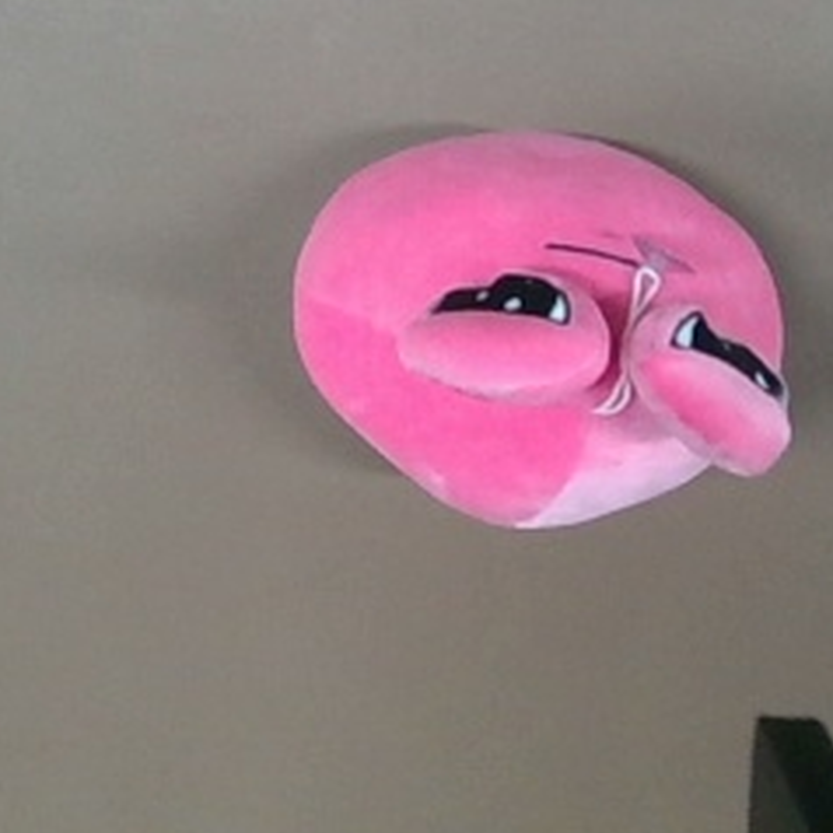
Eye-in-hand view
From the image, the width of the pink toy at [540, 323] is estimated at 173 millimetres.
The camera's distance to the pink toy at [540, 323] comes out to 403 millimetres.
